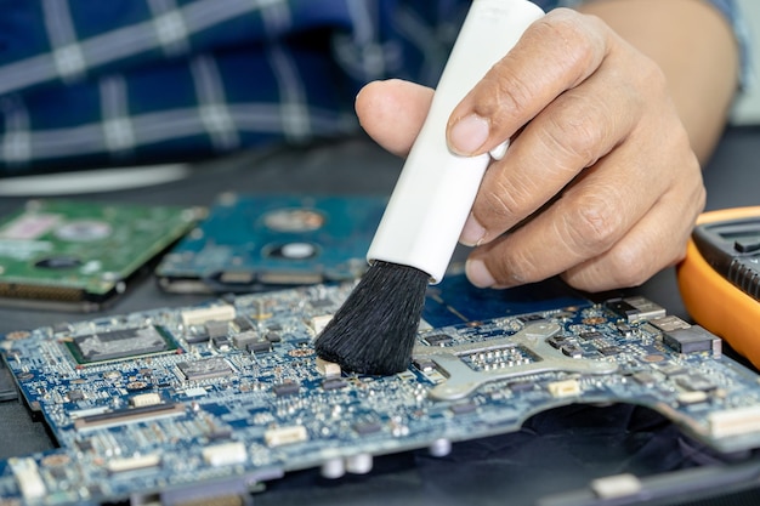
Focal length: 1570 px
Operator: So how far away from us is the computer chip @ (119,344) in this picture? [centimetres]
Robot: about 46.7 centimetres
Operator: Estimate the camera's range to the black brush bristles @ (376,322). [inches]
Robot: about 17.2 inches
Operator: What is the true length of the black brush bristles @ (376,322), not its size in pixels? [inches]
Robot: about 1.4 inches
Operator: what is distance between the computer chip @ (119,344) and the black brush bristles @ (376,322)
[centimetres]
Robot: about 8.3 centimetres
